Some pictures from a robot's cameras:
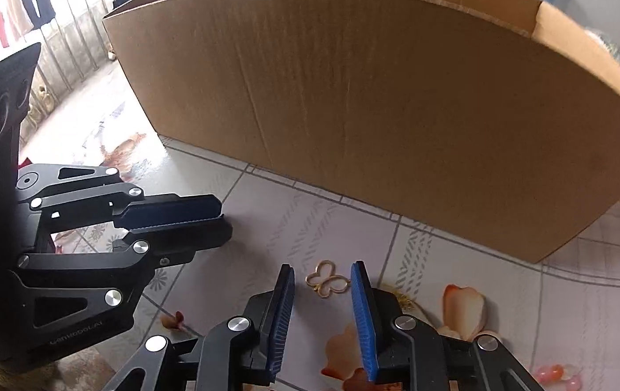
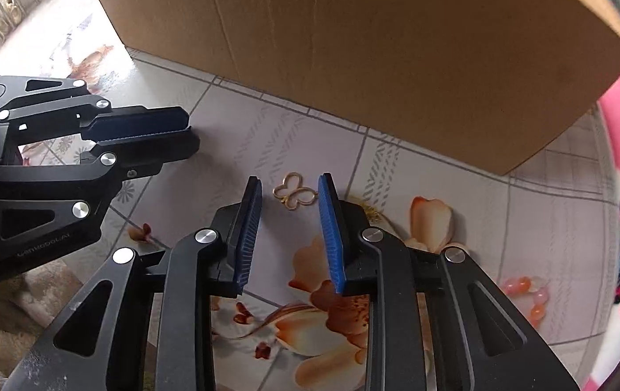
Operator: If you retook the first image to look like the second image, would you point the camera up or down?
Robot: Down.
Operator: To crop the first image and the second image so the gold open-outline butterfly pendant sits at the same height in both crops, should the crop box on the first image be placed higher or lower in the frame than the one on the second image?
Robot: Lower.
